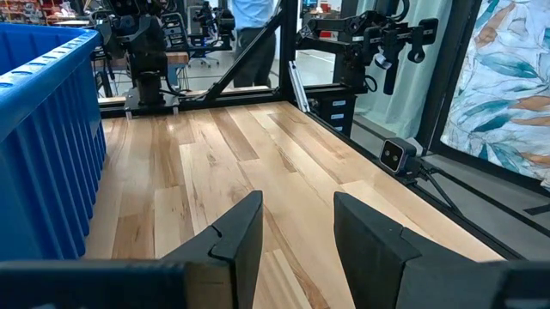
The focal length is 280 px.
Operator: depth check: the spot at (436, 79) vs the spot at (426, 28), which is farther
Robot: The spot at (436, 79), it's more distant.
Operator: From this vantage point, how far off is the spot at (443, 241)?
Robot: Looks like 34.2 centimeters.
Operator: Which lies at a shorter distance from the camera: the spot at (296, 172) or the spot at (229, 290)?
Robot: the spot at (229, 290)
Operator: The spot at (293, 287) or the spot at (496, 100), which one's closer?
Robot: Looks like the spot at (293, 287).
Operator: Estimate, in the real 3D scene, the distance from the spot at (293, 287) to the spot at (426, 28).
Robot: Roughly 77.5 centimeters in a straight line.
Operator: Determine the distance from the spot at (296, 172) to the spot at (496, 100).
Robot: It comes to 194.4 centimeters.
